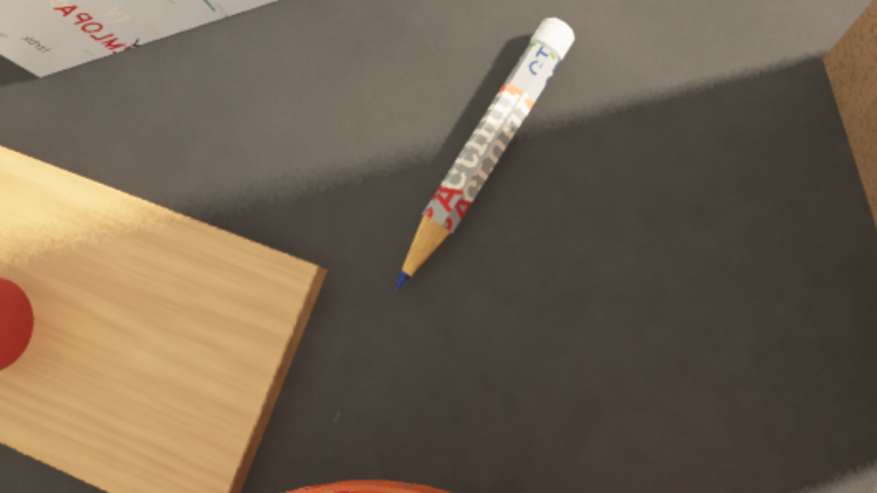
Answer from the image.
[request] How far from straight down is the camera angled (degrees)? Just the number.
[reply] 14
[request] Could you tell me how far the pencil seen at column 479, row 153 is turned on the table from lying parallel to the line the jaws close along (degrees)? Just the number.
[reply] 58
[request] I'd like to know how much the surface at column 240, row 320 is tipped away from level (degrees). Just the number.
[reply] 0
